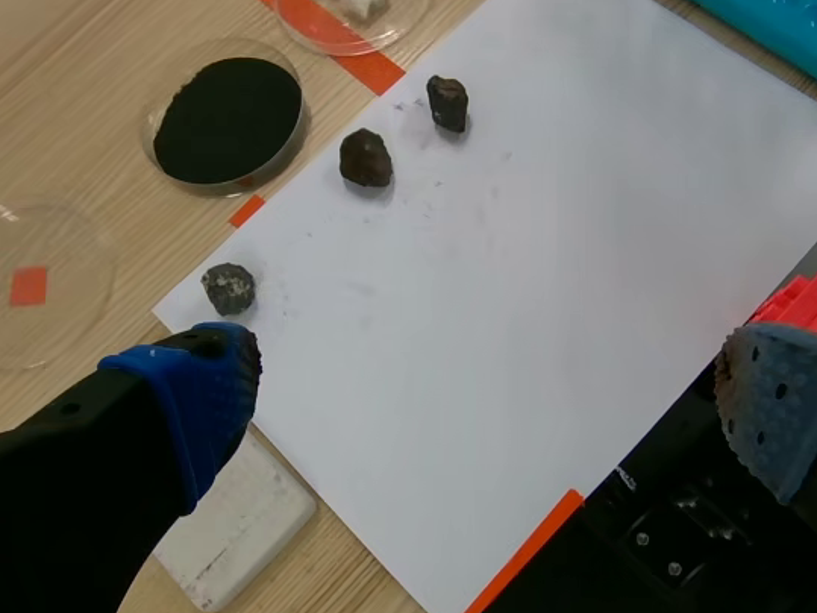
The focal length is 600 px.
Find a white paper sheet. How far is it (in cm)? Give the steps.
Pixel: (479, 328)
Edges: (300, 471), (728, 52)
Span in pixels = √((728 − 300)² + (471 − 52)²) = 599 px
Actual span ≈ 29.3 cm
Depth = focal length × actual span / span in pixels = 600 × 29.3 / 599 = 29.3 cm
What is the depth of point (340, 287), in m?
0.284
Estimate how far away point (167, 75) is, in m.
0.327
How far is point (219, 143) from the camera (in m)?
0.309
